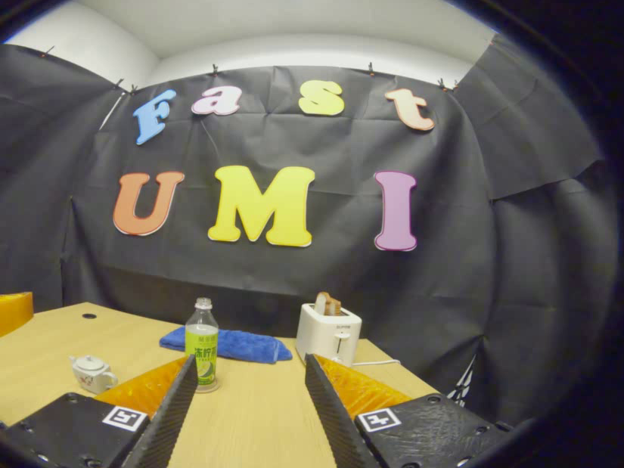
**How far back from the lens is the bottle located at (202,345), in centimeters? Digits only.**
35.2

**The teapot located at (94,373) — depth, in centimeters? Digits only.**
20.8

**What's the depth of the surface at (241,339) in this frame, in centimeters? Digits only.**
62.9

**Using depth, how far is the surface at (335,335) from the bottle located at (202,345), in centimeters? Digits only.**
30.4

